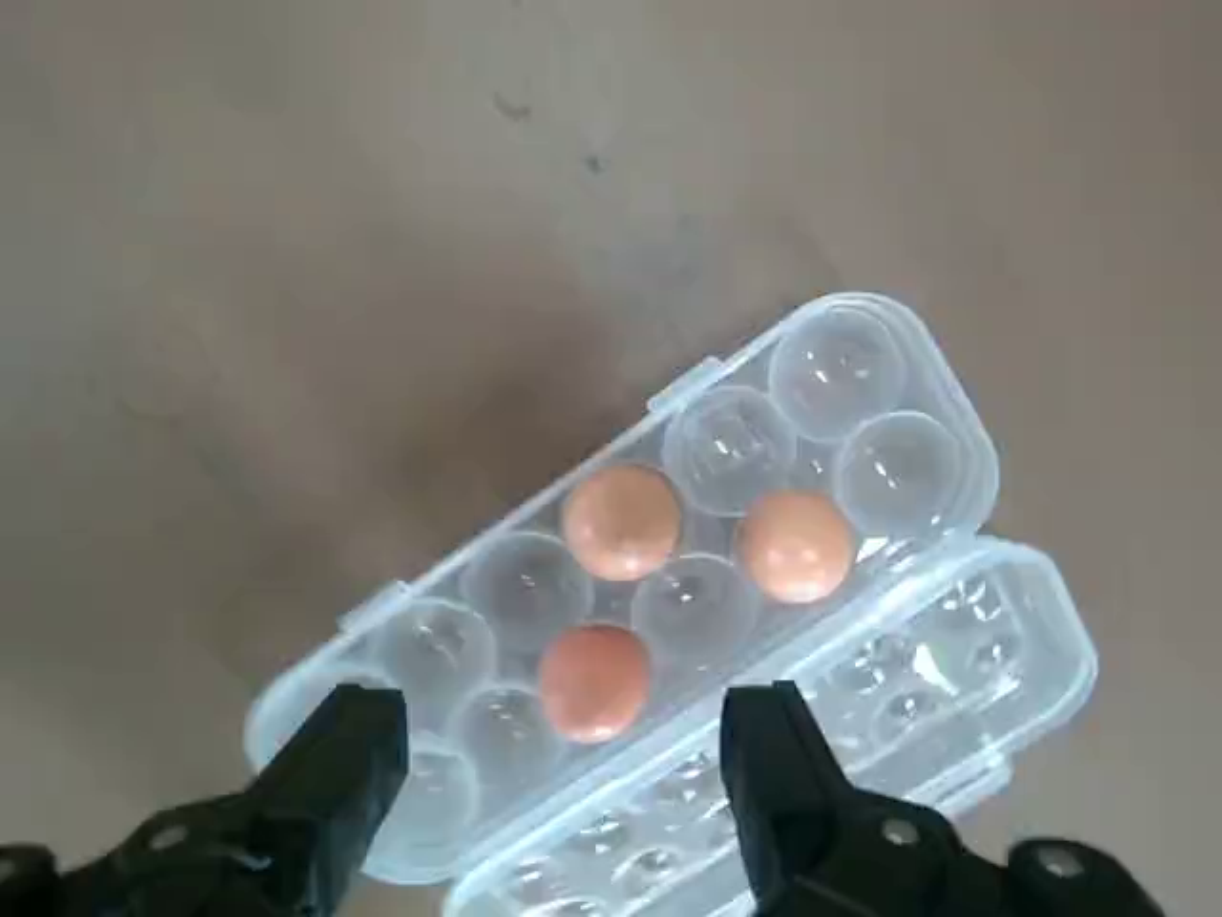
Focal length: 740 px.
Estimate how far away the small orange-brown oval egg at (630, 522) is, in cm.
27.0
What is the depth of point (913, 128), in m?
0.276
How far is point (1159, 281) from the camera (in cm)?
29.4
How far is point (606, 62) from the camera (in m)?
0.266
